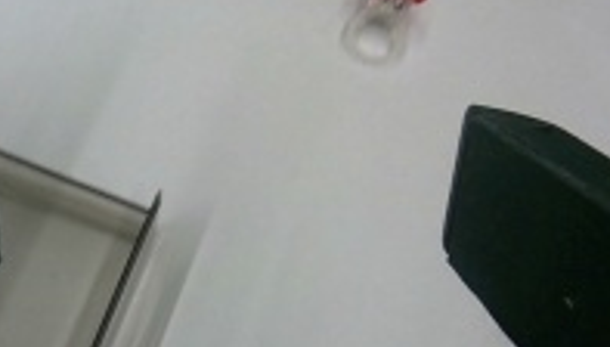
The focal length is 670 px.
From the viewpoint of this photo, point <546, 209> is 9.7 centimeters away.
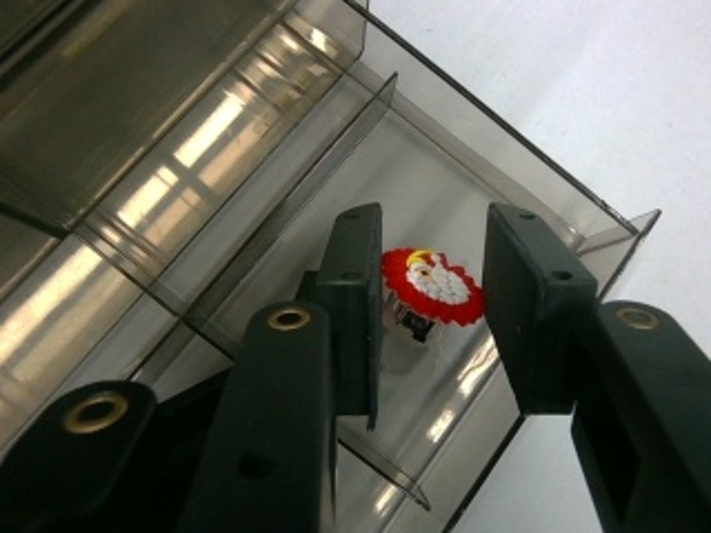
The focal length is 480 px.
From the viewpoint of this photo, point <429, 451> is 11.8 centimeters away.
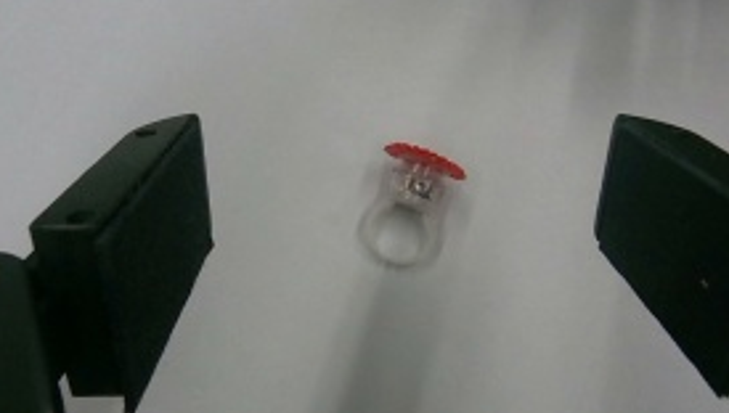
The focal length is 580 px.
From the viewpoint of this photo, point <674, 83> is 20.0 centimeters away.
